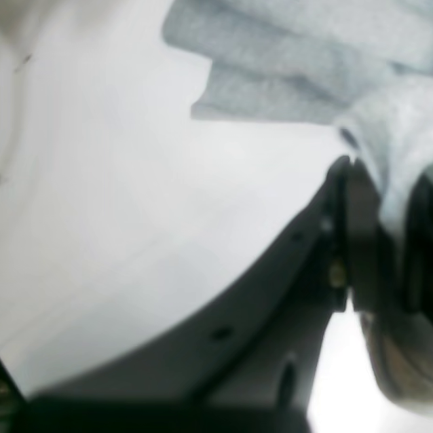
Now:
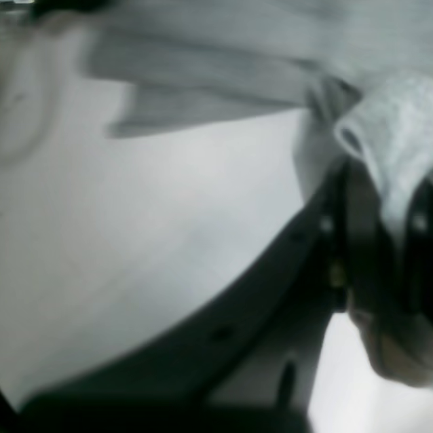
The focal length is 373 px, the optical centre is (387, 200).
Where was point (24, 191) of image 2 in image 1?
[32, 158]
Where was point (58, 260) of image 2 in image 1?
[64, 237]
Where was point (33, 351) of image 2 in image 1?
[35, 329]
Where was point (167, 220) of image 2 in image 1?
[180, 206]
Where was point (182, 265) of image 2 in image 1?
[193, 256]
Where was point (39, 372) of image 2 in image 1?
[40, 351]
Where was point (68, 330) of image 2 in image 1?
[71, 311]
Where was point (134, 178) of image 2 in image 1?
[148, 158]
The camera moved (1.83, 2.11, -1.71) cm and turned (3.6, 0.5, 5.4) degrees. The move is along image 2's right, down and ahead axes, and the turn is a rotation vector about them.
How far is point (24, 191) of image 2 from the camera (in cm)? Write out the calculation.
In image 1: (32, 158)
Lens distortion: too large to triangulate
Depth ~ 32.6 cm
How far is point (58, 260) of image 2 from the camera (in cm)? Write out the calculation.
In image 1: (64, 237)
Lens distortion: small
Without the rotation = (64, 237) rotated by (-3.6, -0.5, -5.4) degrees = (61, 292)
Shift in y = 292 - 260 = 32 px
Pixels from centre = 292 - 200 = 92 px
Depth = (focal length * move down - pixels from centre * move ahead) / shift = (373 * 2.11 - 92 * (-1.71)) / 32 = (787.03 - (-157.32)) / 32 = 944.35 / 32 = 29.5 cm
